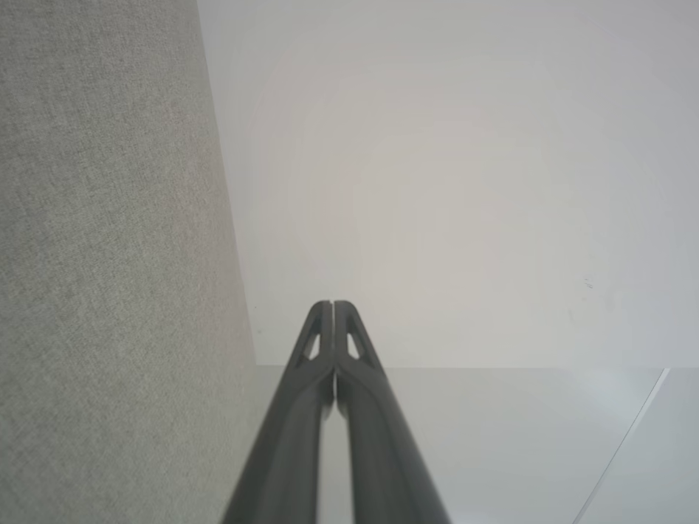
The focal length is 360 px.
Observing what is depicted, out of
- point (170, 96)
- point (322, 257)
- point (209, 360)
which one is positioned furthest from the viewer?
point (322, 257)

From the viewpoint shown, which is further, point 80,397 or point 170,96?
point 170,96

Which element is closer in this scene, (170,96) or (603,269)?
(170,96)

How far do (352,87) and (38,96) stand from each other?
1.432ft

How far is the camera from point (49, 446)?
0.166 m

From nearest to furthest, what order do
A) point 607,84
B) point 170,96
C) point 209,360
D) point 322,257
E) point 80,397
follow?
point 80,397, point 170,96, point 209,360, point 607,84, point 322,257

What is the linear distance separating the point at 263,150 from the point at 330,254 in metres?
0.214

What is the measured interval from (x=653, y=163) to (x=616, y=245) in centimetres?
13.4

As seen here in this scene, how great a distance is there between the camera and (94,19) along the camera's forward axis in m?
0.185

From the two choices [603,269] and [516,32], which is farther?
[603,269]

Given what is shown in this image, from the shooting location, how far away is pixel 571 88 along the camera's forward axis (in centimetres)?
49.1

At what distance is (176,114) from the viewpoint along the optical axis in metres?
0.285

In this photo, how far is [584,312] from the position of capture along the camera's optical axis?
662 millimetres

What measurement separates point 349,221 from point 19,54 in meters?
0.508

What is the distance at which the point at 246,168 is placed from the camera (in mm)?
588

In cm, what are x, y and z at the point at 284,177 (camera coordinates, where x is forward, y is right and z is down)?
(59.4, -10.7, -13.9)

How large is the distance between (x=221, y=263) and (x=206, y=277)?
0.053 meters

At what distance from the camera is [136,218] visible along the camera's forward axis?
0.229 meters

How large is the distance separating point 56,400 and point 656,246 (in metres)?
0.765

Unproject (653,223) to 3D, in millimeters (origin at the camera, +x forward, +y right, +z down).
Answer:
(570, 474, -60)

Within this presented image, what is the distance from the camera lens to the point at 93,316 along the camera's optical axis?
189mm

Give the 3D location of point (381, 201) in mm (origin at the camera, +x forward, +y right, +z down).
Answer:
(606, 52, -99)

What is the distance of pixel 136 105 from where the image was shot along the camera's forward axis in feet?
0.749
